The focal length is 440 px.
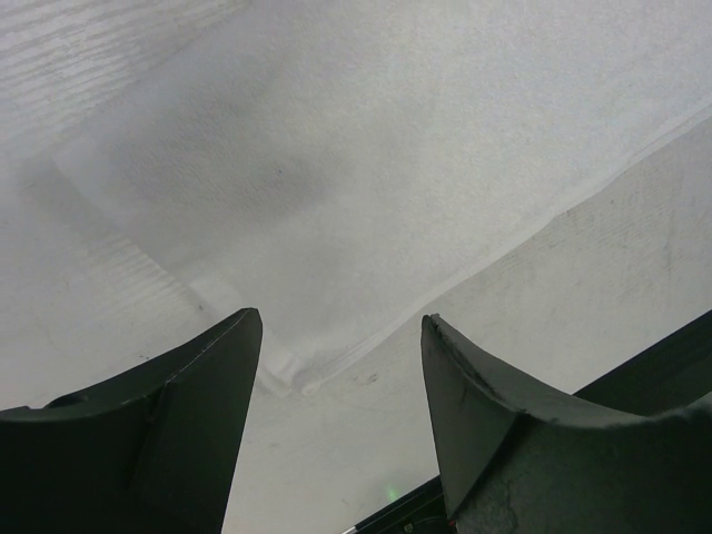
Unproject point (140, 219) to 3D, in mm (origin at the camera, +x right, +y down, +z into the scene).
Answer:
(-92, -23, 188)

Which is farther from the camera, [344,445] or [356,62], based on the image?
[344,445]

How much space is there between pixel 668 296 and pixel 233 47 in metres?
0.380

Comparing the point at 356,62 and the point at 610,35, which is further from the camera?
the point at 610,35

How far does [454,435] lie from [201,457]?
2.25 inches

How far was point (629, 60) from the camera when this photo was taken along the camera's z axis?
0.240 m

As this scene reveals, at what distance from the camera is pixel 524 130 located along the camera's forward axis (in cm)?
23.7

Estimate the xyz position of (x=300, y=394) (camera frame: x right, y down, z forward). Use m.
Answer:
(-0.032, 0.074, 0.265)

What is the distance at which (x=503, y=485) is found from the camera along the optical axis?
67mm

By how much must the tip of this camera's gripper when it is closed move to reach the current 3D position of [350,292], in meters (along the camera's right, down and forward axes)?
(0.003, -0.006, 0.095)

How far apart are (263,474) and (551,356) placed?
0.755 ft

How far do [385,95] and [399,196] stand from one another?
51 mm

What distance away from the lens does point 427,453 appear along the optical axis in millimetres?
338

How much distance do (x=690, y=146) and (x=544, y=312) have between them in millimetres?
145

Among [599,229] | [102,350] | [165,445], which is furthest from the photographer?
[599,229]

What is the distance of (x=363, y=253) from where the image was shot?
0.236 metres

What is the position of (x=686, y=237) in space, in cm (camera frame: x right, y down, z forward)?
(25.7, -2.7, 33.4)

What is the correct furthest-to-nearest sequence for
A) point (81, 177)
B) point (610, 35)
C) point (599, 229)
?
point (599, 229), point (610, 35), point (81, 177)

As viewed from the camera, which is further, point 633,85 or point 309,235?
point 633,85

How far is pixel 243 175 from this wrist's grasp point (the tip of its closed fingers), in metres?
0.088

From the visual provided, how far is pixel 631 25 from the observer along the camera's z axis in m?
0.231

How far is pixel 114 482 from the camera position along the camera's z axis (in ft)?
0.206

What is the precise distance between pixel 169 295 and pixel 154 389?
0.450ft

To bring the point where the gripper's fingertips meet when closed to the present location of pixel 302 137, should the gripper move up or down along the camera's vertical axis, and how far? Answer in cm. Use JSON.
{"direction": "up", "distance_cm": 7.8}

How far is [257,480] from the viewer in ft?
0.934

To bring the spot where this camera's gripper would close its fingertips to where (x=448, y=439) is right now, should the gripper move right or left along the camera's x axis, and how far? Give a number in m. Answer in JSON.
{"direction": "right", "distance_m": 0.028}

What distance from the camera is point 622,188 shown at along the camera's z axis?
0.284m
